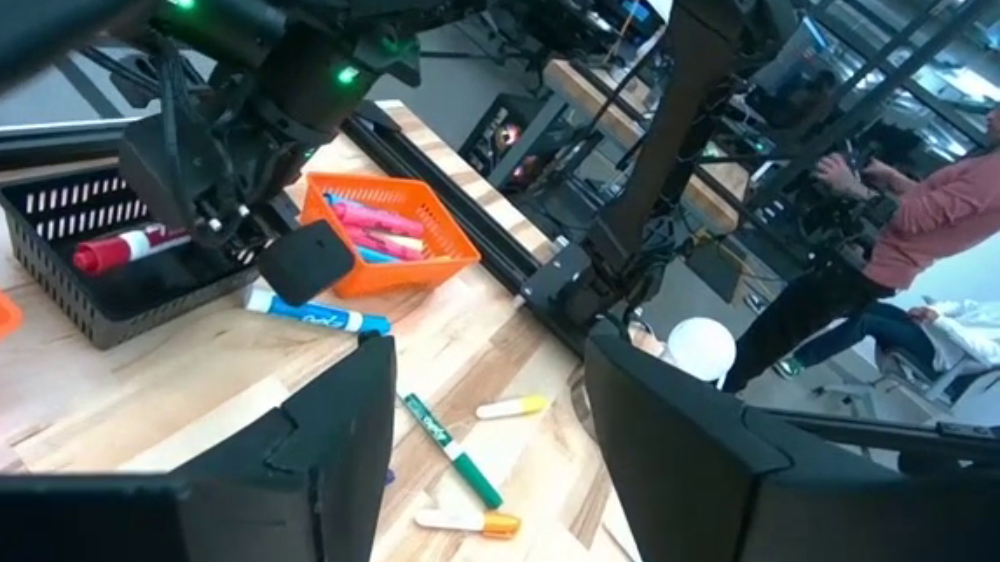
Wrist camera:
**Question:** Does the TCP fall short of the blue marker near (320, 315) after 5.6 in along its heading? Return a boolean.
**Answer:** true

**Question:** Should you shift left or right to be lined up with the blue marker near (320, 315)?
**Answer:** The answer is left.

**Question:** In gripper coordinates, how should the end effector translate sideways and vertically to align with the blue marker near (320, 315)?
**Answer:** Move 4.3 in left and 5.2 in down.

